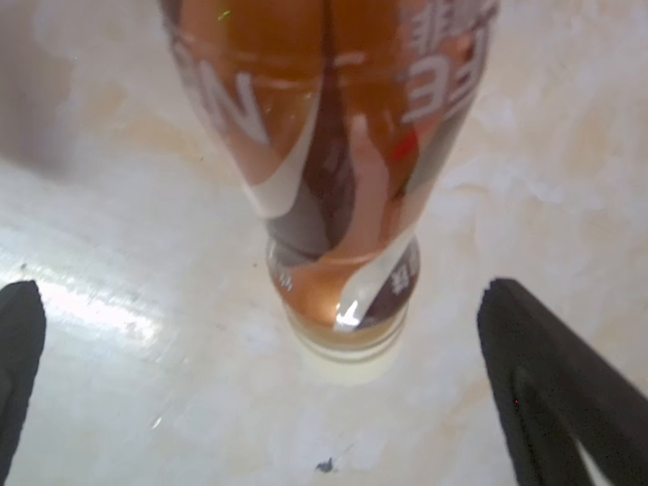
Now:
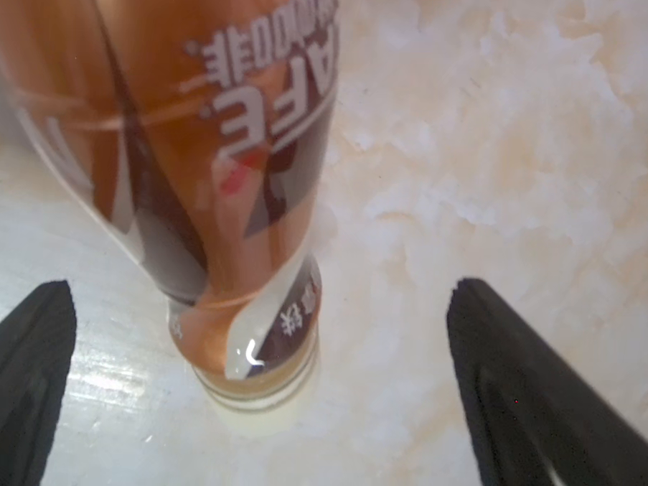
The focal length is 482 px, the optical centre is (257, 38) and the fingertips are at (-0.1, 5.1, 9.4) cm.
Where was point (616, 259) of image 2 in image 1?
out of view
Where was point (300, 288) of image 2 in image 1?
[409, 251]
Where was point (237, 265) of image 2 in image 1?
[377, 224]
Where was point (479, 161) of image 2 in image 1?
[554, 140]
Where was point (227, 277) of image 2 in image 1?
[361, 236]
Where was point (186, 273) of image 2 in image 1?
[326, 229]
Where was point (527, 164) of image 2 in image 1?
[600, 147]
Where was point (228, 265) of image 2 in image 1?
[367, 224]
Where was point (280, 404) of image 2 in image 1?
[373, 357]
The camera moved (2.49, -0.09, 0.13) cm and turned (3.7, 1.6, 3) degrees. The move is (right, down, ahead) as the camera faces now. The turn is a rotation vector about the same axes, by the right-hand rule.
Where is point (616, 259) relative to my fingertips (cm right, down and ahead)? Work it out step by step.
Match in image 1: out of view, so can't triangulate
Estimated depth ≈ 21.7 cm
Right of the camera ≈ 16.2 cm
Down from the camera ≈ 9.3 cm
From the fingertips = (right, down, depth) - fingertips = (16.2, 9.3, 21.7) - (-0.1, 5.1, 9.4) = (16.3, 4.2, 12.3) cm
Would closing now pinch that exact spot? no
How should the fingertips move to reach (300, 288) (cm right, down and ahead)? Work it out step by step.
Match in image 1: (409, 251)
Lens distortion: small
With the camera's turn undone = (409, 251) rotated by (-3.7, -1.6, -3) degrees = (411, 279)
Parallax in x = 411 - 300 = 111 px
Pixels from centre = 411 - 257 = 154 px
Depth = (focal length · move right - pixels from centre · move ahead) / parallax = (482 · 2.49 - 154 · 0.13) / 111 = (1200.18 - 20.02) / 111 = 1180.16 / 111 = 10.6 cm
Right of the camera ≈ 0.9 cm
Down from the camera ≈ 5.1 cm
From the fingertips = (right, down, depth) - fingertips = (0.9, 5.1, 10.6) - (-0.1, 5.1, 9.4) = (1.0, 0.0, 1.2) cm
Would closing now pinch that exact spot? maybe
